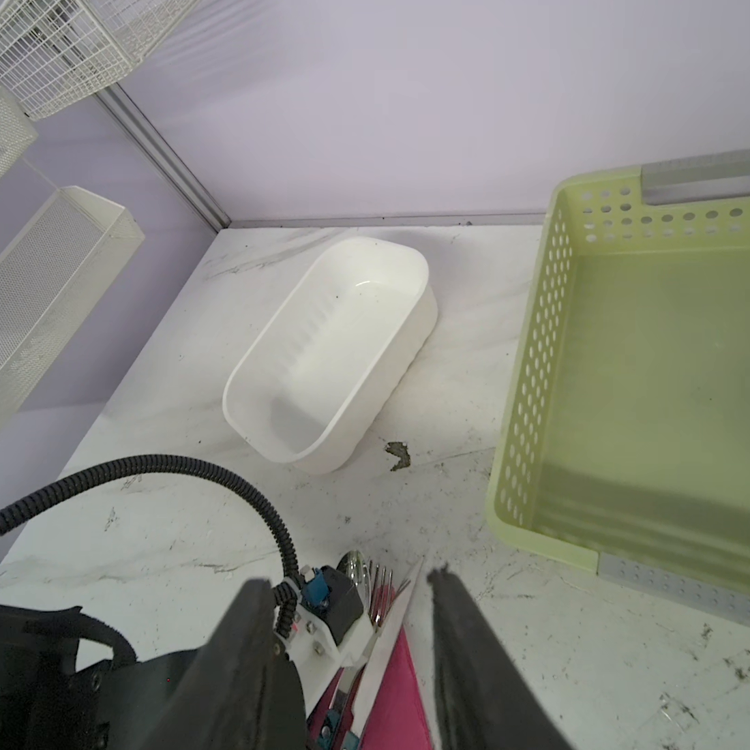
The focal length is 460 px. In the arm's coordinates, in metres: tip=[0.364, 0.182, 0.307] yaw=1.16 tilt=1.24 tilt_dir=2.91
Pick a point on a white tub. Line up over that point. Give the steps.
White tub: at (318, 373)
Spot straight below the gripper: (558, 709)
Gap right in the picture ~ -0.174 m
Gap up in the picture ~ 0.299 m
Picture right, in the arm's axes = (cos(yaw), sin(yaw)) = (cos(1.16), sin(1.16)) = (0.399, 0.917)
Picture up, in the arm's axes = (-sin(yaw), cos(yaw)) = (-0.917, 0.399)
Move = gap right * picture right + gap up * picture up = -0.174 * (0.399, 0.917) + 0.299 * (-0.917, 0.399) = (-0.344, -0.040) m
Target = tip + move = (0.364, 0.182) + (-0.344, -0.040) = (0.020, 0.142) m
Length of the move = sqrt((-0.344)**2 + (-0.040)**2) = 0.346 m
Lined up before moving (within 0.02 m)? 0.346 >= 0.02, so no
